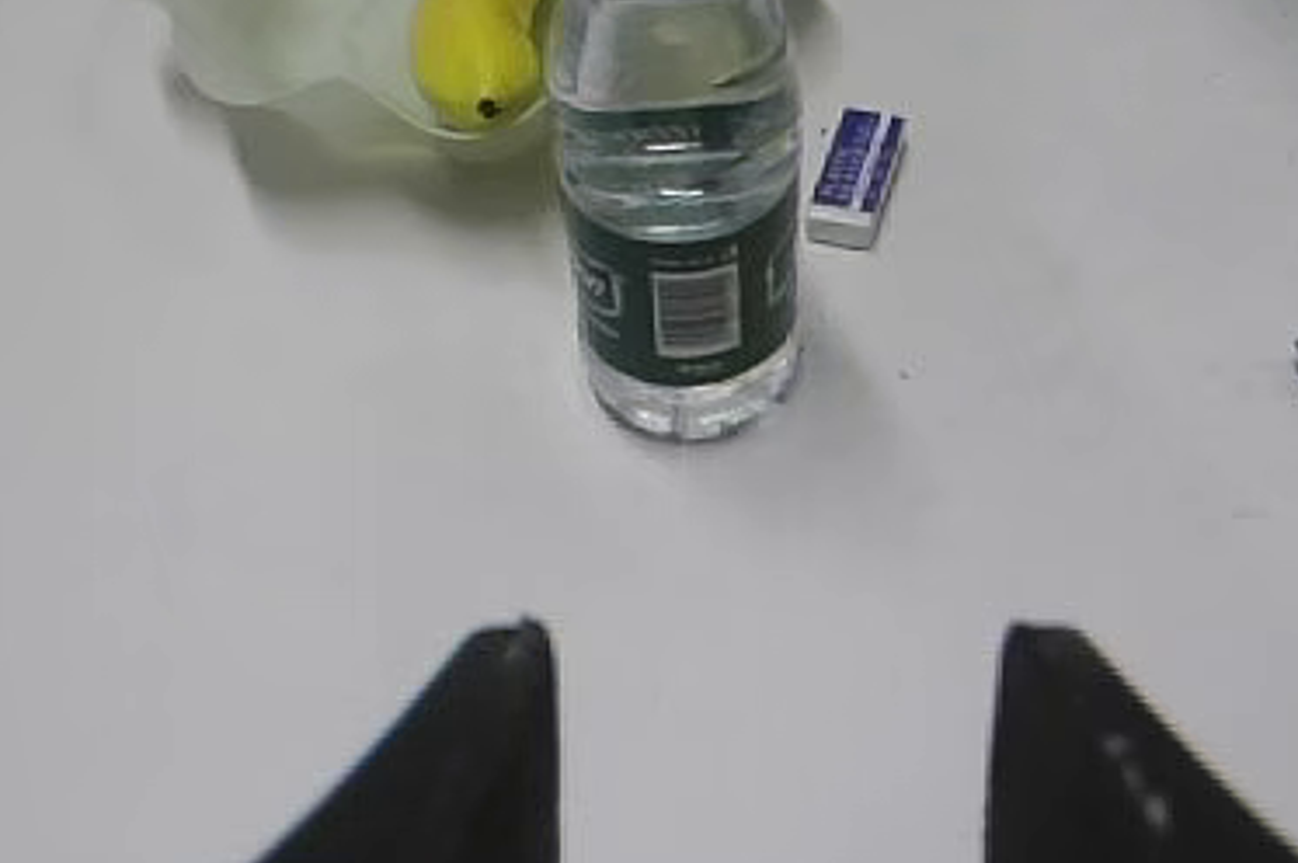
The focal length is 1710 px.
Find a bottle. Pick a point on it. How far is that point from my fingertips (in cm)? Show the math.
Where the fingertips would meet: pixel (765, 735), depth ≈ 12.0 cm
Bottle: pixel (680, 144), depth ≈ 36.7 cm
Forward = object depth − fingertip depth = 36.7 − 12.0 = 24.7 cm
Right of the fingertips ≈ -1.4 cm
Down from the fingertips ≈ -6.2 cm
Straight-line distance = √(forward² + right² + down²) = √(24.7² + (-1.4)² + (-6.2)²) = 25.5 cm
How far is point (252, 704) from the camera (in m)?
0.398
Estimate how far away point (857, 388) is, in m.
0.457
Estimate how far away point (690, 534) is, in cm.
42.6
